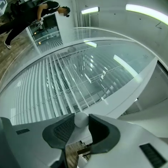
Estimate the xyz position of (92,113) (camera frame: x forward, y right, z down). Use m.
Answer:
(0.111, 0.020, 0.066)

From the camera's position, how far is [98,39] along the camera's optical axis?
390 millimetres

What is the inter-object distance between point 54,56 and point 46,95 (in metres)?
0.265

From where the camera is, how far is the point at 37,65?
0.271 m

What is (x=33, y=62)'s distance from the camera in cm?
27.6

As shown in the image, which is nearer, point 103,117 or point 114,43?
point 103,117

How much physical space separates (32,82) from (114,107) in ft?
1.136

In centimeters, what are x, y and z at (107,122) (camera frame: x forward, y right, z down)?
(6.4, 3.5, 5.5)

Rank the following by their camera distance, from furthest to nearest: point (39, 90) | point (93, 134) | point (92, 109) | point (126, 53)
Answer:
point (126, 53)
point (39, 90)
point (92, 109)
point (93, 134)

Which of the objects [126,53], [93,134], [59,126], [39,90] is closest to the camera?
[59,126]

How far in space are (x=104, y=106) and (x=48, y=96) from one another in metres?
0.179

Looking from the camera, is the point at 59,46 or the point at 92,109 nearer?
the point at 92,109

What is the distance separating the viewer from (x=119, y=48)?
0.326 metres

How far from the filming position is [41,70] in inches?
9.52

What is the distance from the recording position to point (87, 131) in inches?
3.77

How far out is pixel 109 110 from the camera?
0.365 ft

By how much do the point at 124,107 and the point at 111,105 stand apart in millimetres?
36

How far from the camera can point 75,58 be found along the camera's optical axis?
0.266 meters

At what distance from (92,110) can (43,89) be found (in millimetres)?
196

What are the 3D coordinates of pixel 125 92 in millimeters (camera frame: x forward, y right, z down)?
(133, 120, 23)

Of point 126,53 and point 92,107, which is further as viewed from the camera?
point 126,53

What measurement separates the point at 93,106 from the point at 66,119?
0.227ft

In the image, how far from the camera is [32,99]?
0.157 metres
